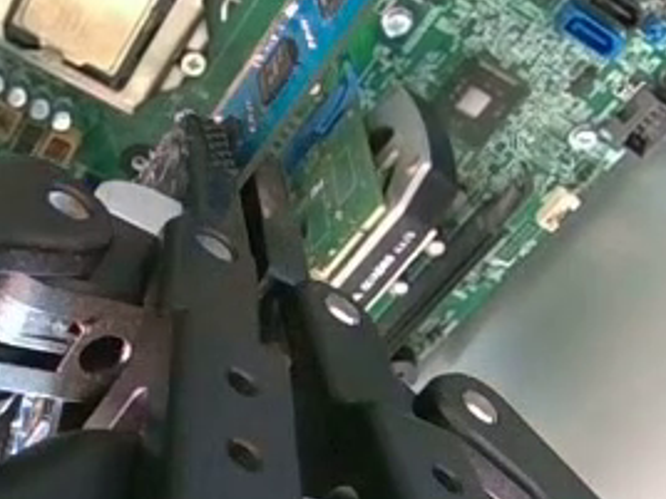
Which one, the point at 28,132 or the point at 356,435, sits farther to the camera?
the point at 28,132

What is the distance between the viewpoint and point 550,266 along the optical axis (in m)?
0.32

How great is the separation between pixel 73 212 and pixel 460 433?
0.05 metres

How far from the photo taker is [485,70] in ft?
0.95

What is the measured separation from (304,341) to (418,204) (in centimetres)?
11.2

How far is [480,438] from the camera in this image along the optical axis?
12.1cm

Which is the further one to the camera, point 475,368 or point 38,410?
point 475,368

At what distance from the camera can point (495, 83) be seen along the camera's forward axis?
29.1cm

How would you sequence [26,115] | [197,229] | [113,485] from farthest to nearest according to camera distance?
[26,115] > [197,229] > [113,485]

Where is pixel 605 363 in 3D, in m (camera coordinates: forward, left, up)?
(0.279, -0.071, -0.030)

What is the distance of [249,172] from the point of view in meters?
0.16

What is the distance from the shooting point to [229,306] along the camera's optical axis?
0.366 feet

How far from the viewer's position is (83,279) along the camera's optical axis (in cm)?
11.7

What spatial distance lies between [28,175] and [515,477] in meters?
0.07

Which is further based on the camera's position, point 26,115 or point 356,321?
point 26,115

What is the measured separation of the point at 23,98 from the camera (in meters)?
0.27

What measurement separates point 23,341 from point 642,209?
0.22 meters

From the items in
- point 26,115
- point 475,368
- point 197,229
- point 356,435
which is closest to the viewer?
point 356,435

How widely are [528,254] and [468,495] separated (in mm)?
235

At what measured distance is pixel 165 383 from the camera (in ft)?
0.30

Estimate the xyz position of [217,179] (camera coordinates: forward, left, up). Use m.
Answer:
(0.148, 0.018, 0.010)

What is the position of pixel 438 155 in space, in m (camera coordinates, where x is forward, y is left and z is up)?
(0.235, -0.023, 0.022)
